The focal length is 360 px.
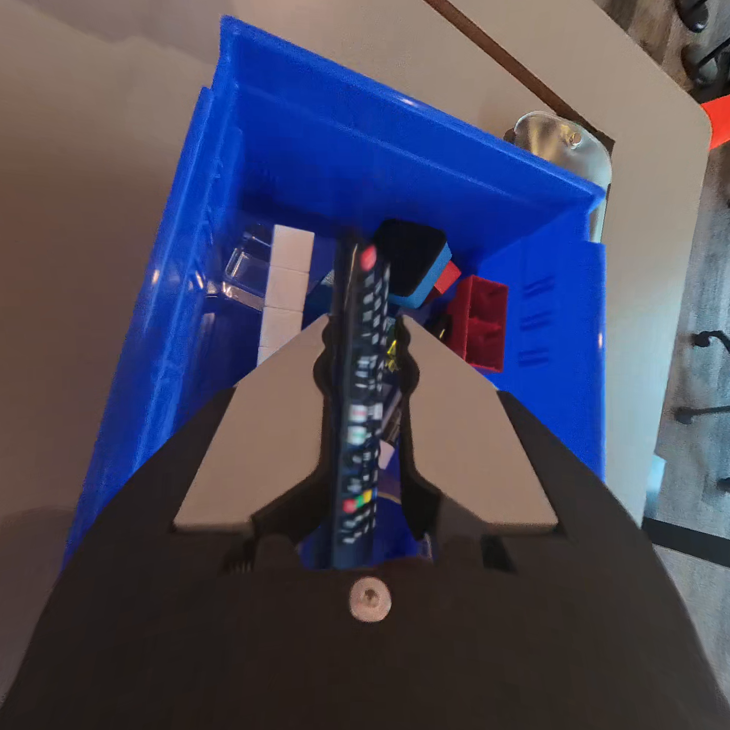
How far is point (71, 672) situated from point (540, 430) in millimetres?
89

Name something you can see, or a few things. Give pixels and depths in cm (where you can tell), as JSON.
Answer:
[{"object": "clear case", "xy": [245, 267]}, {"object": "open blue bin", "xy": [402, 104], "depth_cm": 16.5}, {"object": "black remote control", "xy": [358, 387], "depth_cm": 11.3}, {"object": "red box", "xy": [484, 327], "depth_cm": 24.5}]

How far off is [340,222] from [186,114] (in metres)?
0.120

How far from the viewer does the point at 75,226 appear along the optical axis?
0.205m

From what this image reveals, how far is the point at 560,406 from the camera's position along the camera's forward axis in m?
0.205

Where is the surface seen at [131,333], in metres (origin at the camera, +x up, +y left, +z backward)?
(0.011, 0.079, -0.122)

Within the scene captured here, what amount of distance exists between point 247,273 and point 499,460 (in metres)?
0.200

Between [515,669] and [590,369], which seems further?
[590,369]

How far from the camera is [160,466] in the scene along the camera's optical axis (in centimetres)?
7.4

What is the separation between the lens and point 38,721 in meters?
0.044

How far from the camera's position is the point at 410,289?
0.207m

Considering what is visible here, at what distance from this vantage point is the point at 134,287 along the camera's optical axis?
0.694 ft

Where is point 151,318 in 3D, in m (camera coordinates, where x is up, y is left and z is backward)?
(0.017, 0.075, -0.126)

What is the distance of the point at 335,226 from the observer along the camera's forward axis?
0.826 ft

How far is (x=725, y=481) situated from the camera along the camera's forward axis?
1512 millimetres

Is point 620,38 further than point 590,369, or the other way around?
point 620,38

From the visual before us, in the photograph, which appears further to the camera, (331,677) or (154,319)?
(154,319)

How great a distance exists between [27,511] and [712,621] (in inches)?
85.53
